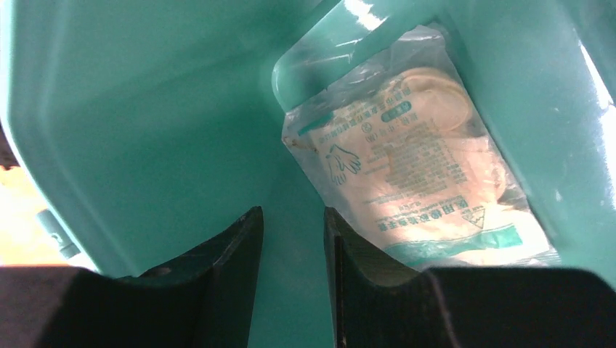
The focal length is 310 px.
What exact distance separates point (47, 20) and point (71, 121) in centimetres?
3.4

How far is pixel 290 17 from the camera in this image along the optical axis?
6.26 inches

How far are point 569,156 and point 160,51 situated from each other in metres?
0.180

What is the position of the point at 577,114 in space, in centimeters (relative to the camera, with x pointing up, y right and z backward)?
(2.4, 11.3, -12.8)

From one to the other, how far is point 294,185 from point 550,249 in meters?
0.134

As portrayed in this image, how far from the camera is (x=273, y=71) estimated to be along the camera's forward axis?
183 mm

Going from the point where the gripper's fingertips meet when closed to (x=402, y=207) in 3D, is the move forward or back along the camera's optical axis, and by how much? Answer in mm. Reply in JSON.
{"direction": "forward", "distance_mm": 19}

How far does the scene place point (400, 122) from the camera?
0.501 feet

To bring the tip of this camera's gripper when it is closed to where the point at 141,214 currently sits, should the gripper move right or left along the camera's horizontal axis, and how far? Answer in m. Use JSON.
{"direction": "left", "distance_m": 0.060}

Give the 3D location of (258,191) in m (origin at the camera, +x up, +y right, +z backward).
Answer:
(-0.011, -0.026, -0.172)

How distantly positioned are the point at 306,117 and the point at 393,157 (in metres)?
0.056

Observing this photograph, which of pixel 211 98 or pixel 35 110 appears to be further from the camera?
pixel 211 98

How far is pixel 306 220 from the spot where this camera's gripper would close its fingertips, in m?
0.039

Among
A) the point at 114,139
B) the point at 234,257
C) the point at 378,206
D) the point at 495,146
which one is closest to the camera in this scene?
the point at 234,257

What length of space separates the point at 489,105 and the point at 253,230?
0.397ft

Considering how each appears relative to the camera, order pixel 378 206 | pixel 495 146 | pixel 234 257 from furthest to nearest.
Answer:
pixel 378 206 > pixel 495 146 > pixel 234 257

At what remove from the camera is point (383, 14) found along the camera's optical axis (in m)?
0.148

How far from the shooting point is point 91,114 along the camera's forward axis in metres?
0.118

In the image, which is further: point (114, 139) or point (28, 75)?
point (114, 139)

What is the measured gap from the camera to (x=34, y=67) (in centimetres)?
9.8

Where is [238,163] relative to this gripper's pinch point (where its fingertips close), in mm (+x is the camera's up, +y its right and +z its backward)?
(24, -30, -18)

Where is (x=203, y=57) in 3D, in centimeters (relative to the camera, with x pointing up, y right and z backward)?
(5.4, -4.8, -14.5)

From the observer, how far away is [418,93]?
14.4 cm

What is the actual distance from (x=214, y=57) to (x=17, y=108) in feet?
0.257

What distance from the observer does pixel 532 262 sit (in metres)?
0.153

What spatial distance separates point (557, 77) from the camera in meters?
0.127
